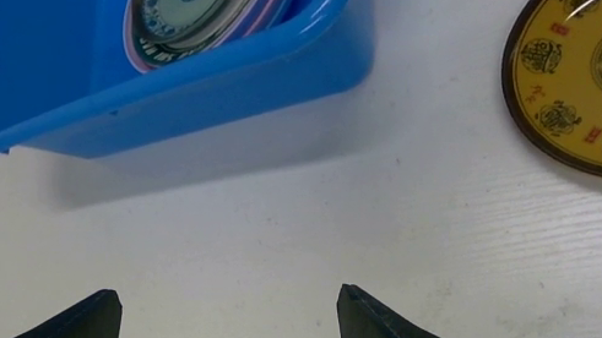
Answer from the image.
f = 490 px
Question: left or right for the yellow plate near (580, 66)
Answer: Right.

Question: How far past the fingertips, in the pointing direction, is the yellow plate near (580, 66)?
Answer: 0.177 m.

